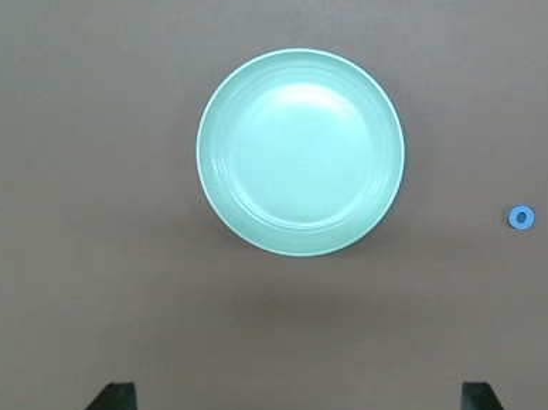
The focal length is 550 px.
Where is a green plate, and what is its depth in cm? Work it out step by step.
Position in the image: (299, 153)
Edge pixels: (196, 153), (405, 153)
Apparent span = 405 - 196 = 209 px
Real span ≈ 19.9 cm
Depth = focal length · real span / apparent span = 550 · 19.9 / 209 = 52.4 cm
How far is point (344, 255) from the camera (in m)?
0.561
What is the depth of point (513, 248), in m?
0.563
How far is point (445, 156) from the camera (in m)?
0.549
